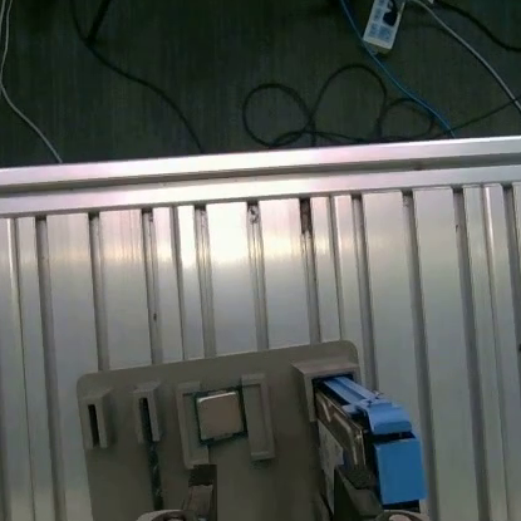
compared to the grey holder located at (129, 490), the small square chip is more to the right in this shot.
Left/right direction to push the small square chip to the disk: right.
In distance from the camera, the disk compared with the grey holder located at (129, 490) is closer.
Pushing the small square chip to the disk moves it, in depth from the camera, closer
